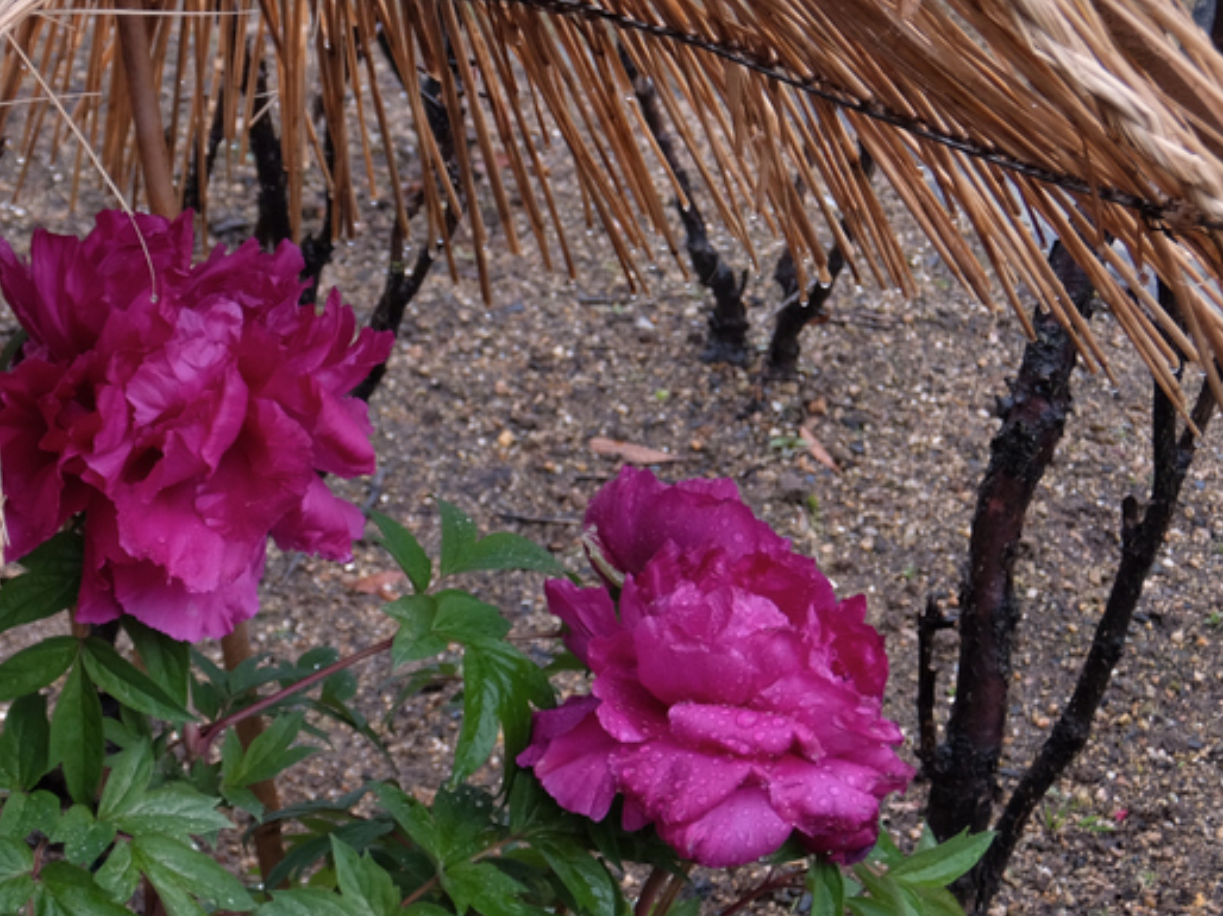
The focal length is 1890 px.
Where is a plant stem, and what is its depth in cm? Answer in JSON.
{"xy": [248, 736], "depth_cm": 94.6}
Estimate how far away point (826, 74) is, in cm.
82.5
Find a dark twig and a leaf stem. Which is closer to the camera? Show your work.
Dark twig: at (1107, 638), depth ~ 108.9 cm
Leaf stem: at (272, 700), depth ~ 88.8 cm
Comparison: 88.8 < 108.9
Answer: leaf stem
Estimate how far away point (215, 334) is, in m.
0.748
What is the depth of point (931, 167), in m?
0.859
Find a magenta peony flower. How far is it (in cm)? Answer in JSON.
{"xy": [172, 417], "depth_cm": 72.6}
